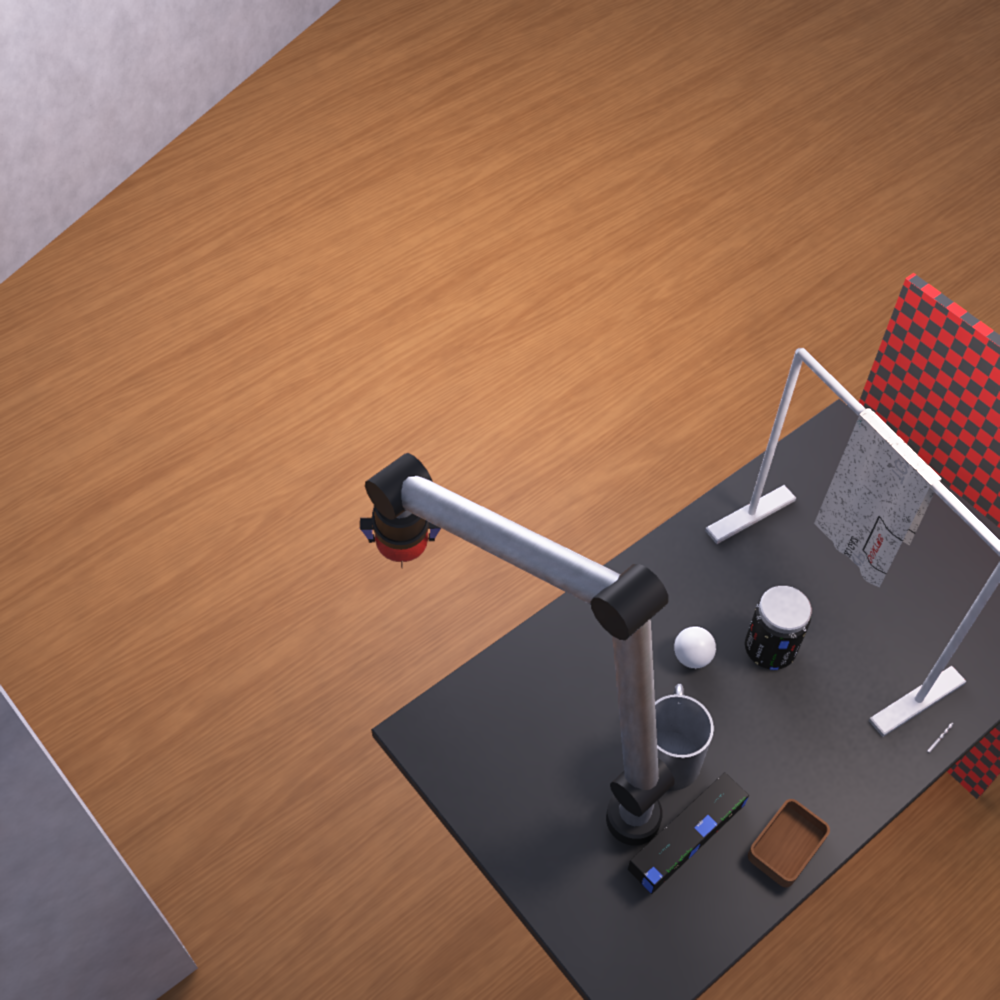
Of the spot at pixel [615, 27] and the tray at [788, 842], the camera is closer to the tray at [788, 842].
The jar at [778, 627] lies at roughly 175 cm from the camera.
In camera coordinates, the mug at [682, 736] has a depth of 178 cm.
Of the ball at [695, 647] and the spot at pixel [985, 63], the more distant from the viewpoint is the spot at pixel [985, 63].
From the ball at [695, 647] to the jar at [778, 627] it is 13 cm.
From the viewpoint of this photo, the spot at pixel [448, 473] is 311 cm away.
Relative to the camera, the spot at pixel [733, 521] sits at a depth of 198 cm.
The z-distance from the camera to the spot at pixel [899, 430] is 221 cm.
